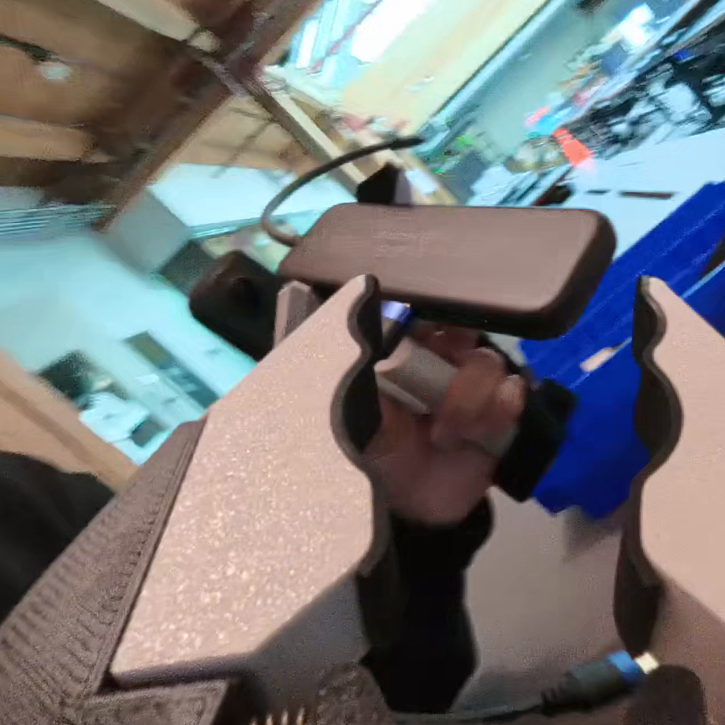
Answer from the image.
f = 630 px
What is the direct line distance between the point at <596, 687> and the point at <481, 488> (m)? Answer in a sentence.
A straight line from the point at <596, 687> to the point at <481, 488> would be 0.135 meters long.
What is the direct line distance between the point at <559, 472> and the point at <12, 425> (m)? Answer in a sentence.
A straight line from the point at <559, 472> to the point at <12, 425> would be 0.841 meters long.
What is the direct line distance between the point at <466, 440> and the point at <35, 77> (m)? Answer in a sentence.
A straight line from the point at <466, 440> to the point at <35, 77> would be 5.248 meters long.
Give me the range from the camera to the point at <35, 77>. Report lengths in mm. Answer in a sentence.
In this image, the depth of the point at <35, 77> is roughly 4720 millimeters.
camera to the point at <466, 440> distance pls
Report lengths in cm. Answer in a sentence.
The point at <466, 440> is at a depth of 28.5 centimeters.
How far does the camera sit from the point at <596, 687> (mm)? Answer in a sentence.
The z-distance from the camera to the point at <596, 687> is 328 millimeters.
